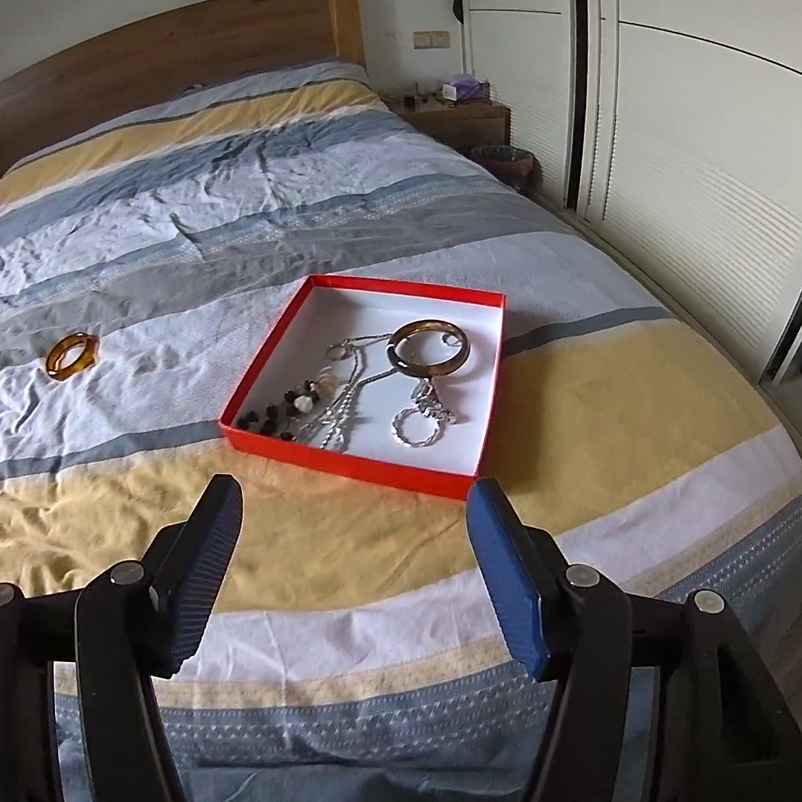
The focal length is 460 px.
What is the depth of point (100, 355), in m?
0.493
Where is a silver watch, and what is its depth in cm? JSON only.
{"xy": [422, 418], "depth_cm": 37.9}
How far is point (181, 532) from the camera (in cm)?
8.8
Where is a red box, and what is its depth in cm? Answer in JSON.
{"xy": [262, 369], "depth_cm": 41.0}
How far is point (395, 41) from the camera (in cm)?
163.1
